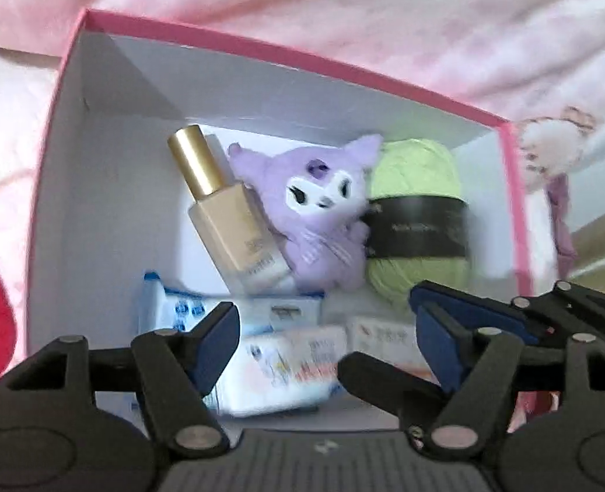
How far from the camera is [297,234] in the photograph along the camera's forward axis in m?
0.282

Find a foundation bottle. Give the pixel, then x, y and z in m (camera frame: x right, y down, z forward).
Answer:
[226, 214], at (-0.045, -0.018, 0.256)

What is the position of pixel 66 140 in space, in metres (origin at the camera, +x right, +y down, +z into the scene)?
(-0.127, -0.054, 0.201)

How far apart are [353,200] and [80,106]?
18.9 cm

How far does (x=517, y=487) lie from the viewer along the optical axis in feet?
0.160

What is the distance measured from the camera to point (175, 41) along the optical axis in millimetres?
193

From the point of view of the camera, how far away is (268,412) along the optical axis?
0.839ft

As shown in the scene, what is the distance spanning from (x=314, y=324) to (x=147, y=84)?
7.25 inches

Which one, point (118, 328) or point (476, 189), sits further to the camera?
point (476, 189)

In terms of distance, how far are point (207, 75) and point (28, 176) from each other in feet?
0.432

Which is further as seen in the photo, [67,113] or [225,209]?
[225,209]

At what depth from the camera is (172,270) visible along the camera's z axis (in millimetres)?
267

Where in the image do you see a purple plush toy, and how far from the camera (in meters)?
(320,208), 0.283 meters

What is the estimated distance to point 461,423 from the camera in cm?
6.4

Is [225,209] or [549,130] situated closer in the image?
[225,209]

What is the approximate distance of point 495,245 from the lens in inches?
11.38

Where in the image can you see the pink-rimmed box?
(77, 94)

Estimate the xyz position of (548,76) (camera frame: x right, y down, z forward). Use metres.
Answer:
(0.183, -0.125, 0.268)

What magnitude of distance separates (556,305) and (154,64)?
0.235 metres

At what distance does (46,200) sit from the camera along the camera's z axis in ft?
0.563
